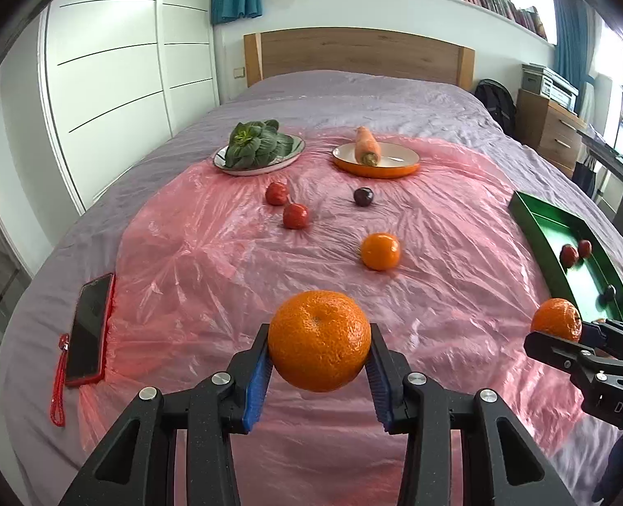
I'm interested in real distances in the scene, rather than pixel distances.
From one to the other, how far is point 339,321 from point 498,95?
6.510 ft

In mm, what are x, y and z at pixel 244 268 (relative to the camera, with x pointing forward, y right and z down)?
(255, -69, 16)

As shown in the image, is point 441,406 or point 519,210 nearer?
point 441,406

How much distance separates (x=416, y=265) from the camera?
0.810ft

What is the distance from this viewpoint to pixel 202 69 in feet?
4.128

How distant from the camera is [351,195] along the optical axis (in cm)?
35.8

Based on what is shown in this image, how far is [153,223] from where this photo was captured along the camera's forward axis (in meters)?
0.292

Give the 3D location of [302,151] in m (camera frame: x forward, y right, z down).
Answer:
(0.505, -0.019, -0.215)

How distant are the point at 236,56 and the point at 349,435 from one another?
2070mm

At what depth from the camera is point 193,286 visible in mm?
238

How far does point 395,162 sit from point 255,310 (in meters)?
0.384

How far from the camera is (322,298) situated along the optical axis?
105 mm

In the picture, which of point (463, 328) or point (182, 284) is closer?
point (463, 328)

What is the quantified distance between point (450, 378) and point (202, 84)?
1911 mm

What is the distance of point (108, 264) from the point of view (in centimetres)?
27.8

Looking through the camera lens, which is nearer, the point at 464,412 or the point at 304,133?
the point at 464,412

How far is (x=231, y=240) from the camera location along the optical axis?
285 mm

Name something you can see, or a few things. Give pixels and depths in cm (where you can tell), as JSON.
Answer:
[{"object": "crinkled pink plastic sheet", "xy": [217, 284], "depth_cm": 24.0}, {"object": "red-cased phone", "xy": [90, 329]}, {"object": "round orange mandarin", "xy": [320, 340], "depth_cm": 9.0}]
